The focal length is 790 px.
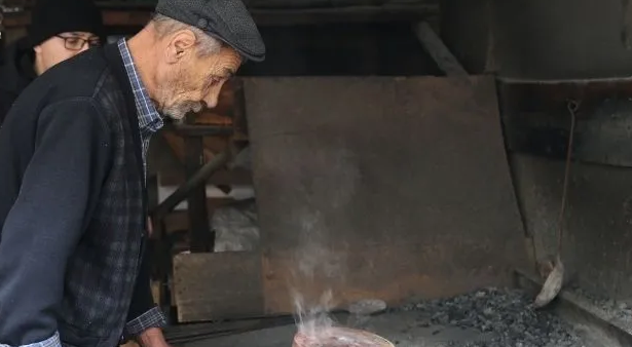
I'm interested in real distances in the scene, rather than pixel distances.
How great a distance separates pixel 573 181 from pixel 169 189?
255 cm

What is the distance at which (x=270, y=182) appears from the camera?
3883 millimetres

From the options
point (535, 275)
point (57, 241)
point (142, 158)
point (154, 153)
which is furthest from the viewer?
point (154, 153)

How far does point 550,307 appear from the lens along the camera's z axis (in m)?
3.63

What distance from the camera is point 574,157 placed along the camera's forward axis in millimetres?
3580

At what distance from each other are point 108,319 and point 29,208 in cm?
41

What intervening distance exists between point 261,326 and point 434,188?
1.17 metres

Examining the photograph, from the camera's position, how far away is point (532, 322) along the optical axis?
3431 mm

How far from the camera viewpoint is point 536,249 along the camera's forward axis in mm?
3998

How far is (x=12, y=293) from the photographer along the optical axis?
5.55 feet

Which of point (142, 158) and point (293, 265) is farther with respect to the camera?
point (293, 265)

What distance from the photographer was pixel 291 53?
5328mm

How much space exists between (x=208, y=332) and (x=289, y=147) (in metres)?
1.07

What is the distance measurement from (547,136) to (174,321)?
7.14 feet

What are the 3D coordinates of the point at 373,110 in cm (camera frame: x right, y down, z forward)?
(29, -32, 410)

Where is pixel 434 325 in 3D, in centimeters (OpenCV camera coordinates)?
(52, 68, 351)

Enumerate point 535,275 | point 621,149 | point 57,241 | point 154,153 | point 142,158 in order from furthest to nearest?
point 154,153
point 535,275
point 621,149
point 142,158
point 57,241

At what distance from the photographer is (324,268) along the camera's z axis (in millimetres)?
3771

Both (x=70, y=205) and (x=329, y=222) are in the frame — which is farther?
(x=329, y=222)

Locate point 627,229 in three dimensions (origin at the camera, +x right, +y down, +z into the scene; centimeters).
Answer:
(126, 23, 324)

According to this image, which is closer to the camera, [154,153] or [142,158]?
[142,158]

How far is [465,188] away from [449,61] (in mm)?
915

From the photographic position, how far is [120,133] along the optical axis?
1.88 m
